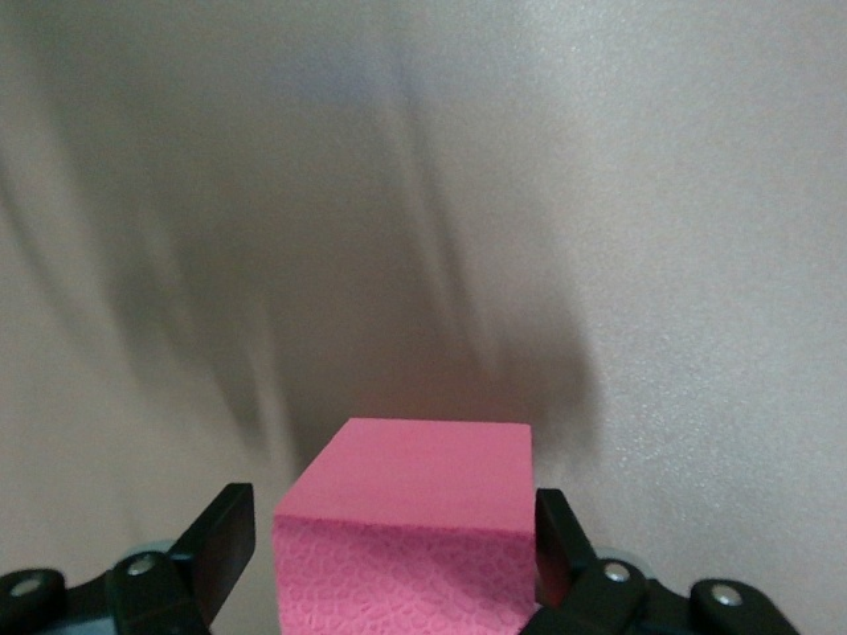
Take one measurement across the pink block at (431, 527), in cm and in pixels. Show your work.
True size ≈ 5.8 cm
Edge pixels: (274, 527), (532, 527)
Size in pixels = 532 - 274 = 258 px
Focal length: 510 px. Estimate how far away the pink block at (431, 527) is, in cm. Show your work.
Distance = focal length × true size / size in pixels = 510 × 5.8 / 258 = 11.5 cm
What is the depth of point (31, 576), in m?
0.10
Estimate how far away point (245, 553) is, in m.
0.14
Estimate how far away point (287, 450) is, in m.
0.18
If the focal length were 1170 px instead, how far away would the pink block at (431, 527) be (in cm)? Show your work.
Distance = focal length × true size / size in pixels = 1170 × 5.8 / 258 = 26.3 cm
